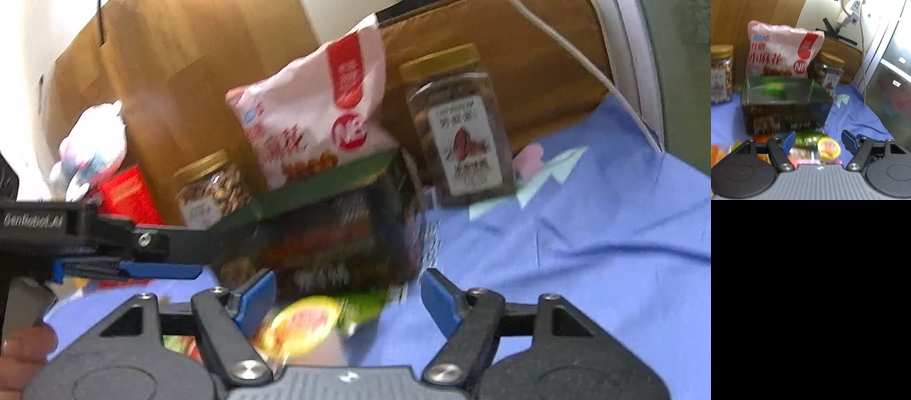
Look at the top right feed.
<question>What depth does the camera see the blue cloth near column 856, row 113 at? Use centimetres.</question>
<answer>Around 41 cm.</answer>
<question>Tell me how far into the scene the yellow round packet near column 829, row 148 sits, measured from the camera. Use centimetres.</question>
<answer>About 20 cm.</answer>
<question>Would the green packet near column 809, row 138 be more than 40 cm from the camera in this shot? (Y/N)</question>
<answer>N</answer>
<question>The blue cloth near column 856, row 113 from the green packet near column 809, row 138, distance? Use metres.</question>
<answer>Straight line: 0.24 m.</answer>
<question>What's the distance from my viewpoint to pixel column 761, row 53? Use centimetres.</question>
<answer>About 27 cm from the camera.</answer>
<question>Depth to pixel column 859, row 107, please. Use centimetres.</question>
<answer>Roughly 45 cm from the viewpoint.</answer>
